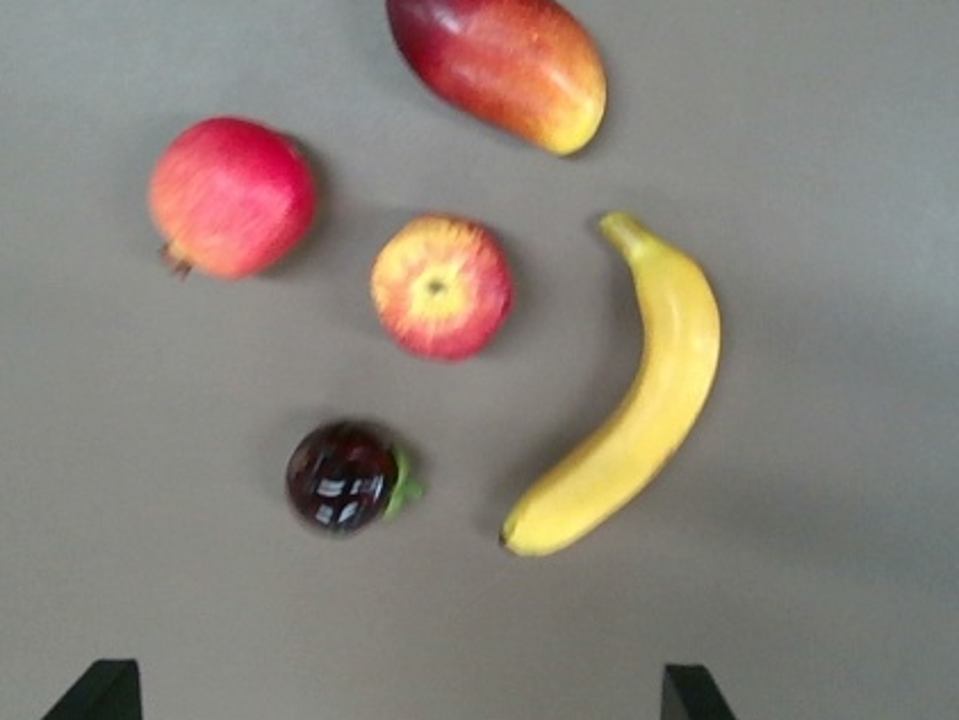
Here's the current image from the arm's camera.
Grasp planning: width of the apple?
About 0.068 m.
